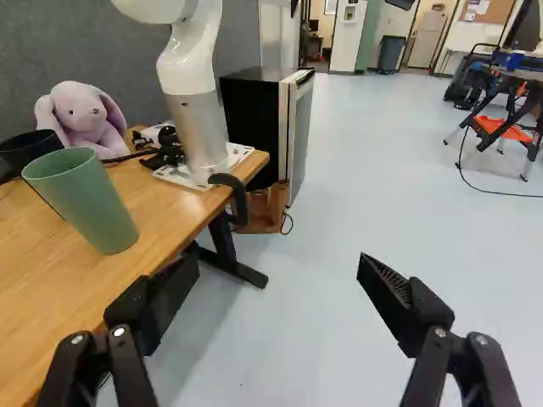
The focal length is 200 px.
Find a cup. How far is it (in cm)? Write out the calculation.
Location: (81, 197)
Endpoints: (64, 220), (108, 176)
Size in the image = √((108 − 64)² + (220 − 176)²) = 62 px
Physical size ≈ 8.8 cm
Distance = focal length × physical size / size in the image = 200 × 8.8 / 62 = 28.4 cm
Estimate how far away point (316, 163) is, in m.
2.046
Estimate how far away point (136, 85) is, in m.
0.822
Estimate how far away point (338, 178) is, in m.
1.849
